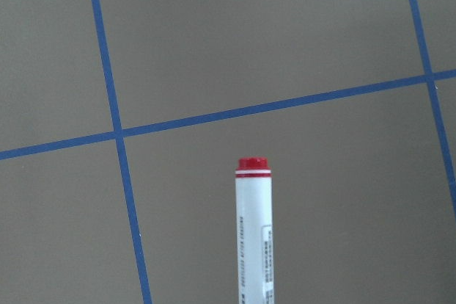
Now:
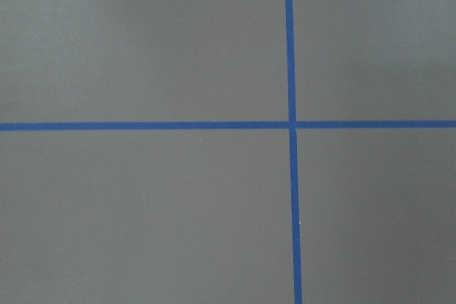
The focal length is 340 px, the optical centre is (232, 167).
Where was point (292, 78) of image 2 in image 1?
[111, 85]
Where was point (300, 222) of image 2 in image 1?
[140, 235]
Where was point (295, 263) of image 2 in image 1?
[141, 278]
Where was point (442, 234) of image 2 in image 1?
[293, 222]
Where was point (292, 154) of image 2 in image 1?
[123, 165]
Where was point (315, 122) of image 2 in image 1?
[142, 127]
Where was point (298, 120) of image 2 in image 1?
[123, 128]
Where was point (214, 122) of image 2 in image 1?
[35, 145]
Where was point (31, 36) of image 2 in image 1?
out of view
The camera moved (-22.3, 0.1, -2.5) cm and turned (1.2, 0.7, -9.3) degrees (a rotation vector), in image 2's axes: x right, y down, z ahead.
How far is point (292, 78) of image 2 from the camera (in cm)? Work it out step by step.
In image 1: (111, 85)
Lens distortion: small
Corrected for the turn = (111, 85) rotated by (-1.2, -0.7, 9.3) degrees = (121, 73)
Parallax in x = 121 - 292 = -171 px
Pixels from centre = 121 - 232 = -111 px
Depth = (focal length * move right - pixels from centre * move ahead) / parallax = (340 * (-22.3) - (-111) * (-2.5)) / (-171) = (-7582 - 277.5) / (-171) = -7859.5 / (-171) = 46.0 cm
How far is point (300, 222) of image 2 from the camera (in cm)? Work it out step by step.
In image 1: (140, 235)
Lens distortion: small
Corrected for the turn = (140, 235) rotated by (-1.2, -0.7, 9.3) degrees = (125, 226)
Parallax in x = 125 - 300 = -175 px
Pixels from centre = 125 - 232 = -107 px
Depth = (focal length * move right - pixels from centre * move ahead) / parallax = (340 * (-22.3) - (-107) * (-2.5)) / (-175) = (-7582 - 267.5) / (-175) = -7849.5 / (-175) = 44.9 cm
